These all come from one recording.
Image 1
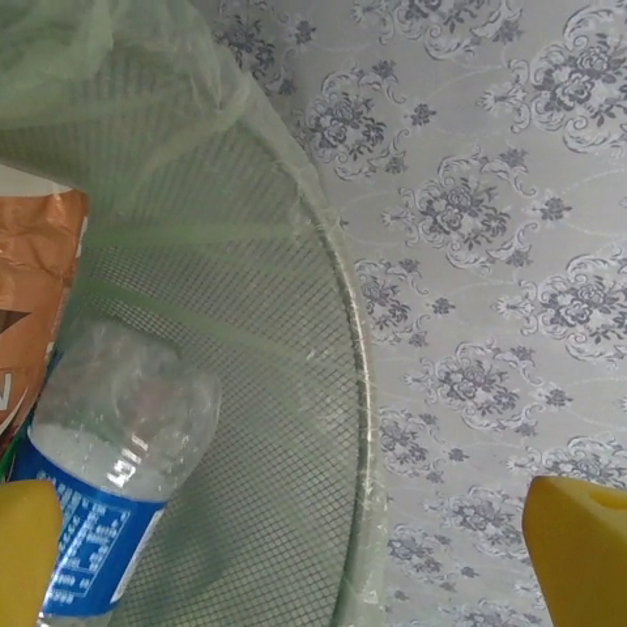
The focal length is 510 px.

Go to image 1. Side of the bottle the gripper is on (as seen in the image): right
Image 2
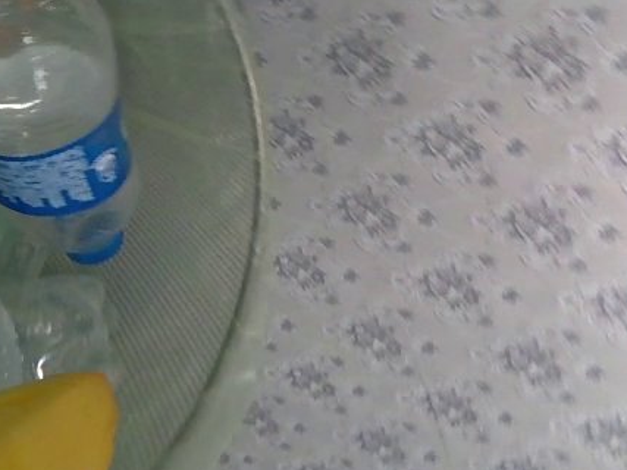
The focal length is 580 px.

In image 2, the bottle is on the left.
